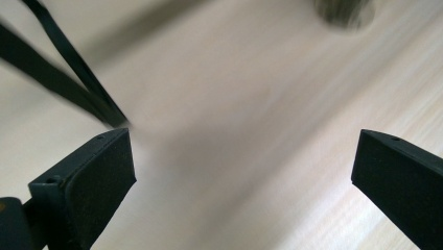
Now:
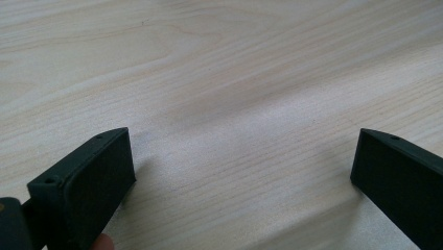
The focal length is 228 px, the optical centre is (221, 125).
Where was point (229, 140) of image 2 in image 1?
[218, 235]
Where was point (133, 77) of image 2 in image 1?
[139, 209]
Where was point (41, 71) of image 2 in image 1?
hidden
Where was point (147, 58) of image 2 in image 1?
[144, 190]
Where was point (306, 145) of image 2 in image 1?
[266, 222]
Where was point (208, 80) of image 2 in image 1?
[191, 194]
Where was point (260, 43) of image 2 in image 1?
[217, 150]
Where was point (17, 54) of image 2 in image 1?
hidden
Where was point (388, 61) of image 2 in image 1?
[304, 139]
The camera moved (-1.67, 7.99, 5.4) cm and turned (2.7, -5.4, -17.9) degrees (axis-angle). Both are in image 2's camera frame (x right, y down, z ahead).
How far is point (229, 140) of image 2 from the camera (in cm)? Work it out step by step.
Match in image 1: (218, 235)
Lens distortion: small
Without the rotation = (218, 235) rotated by (-2.7, 5.4, 17.9) degrees = (203, 245)
Parallax in y = 245 - 140 = 105 px
Pixels from centre = 245 - 125 = 120 px
Depth = (focal length · move down - pixels from centre · move ahead) / parallax = (228 · 7.99 - 120 · 5.4) / 105 = (1821.72 - 648) / 105 = 1173.72 / 105 = 11.2 cm
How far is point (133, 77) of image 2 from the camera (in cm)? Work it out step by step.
Match in image 1: (139, 209)
Lens distortion: small
Without the rotation = (139, 209) rotated by (-2.7, 5.4, 17.9) degrees = (138, 192)
Parallax in y = 192 - 77 = 115 px
Pixels from centre = 192 - 125 = 67 px
Depth = (focal length · move down - pixels from centre · move ahead) / parallax = (228 · 7.99 - 67 · 5.4) / 115 = (1821.72 - 361.8) / 115 = 1459.92 / 115 = 12.7 cm
